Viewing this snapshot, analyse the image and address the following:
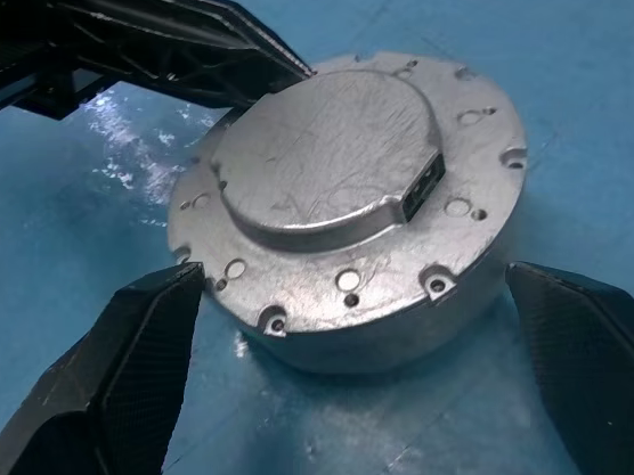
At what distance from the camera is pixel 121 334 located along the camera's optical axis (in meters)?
0.068

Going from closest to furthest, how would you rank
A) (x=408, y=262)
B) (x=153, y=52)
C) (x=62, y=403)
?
(x=62, y=403), (x=408, y=262), (x=153, y=52)

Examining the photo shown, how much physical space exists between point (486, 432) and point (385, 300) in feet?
0.150

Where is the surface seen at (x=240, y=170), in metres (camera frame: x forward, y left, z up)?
(0.112, 0.019, 0.017)

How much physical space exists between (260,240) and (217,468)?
62 millimetres

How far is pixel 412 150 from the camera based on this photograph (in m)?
0.099

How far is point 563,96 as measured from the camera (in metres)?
0.160

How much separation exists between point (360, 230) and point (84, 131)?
7.36 inches

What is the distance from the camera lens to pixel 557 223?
13.2cm

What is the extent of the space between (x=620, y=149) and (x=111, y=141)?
20.9cm

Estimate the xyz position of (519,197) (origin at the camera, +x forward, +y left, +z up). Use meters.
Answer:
(0.096, -0.043, 0.008)

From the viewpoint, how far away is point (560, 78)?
0.166 metres

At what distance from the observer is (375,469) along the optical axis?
10.8 cm

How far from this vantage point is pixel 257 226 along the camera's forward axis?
0.101 metres

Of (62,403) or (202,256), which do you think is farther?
(202,256)

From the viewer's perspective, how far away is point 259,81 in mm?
127

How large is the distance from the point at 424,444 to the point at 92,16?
139 millimetres

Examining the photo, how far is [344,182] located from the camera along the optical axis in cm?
9.9

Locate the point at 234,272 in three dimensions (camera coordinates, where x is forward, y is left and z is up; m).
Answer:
(0.103, 0.019, -0.008)

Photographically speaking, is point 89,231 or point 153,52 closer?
point 153,52

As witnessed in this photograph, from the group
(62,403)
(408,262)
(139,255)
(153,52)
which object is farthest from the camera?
(139,255)

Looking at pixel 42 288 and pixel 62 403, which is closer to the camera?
pixel 62 403

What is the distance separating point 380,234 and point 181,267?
43 millimetres
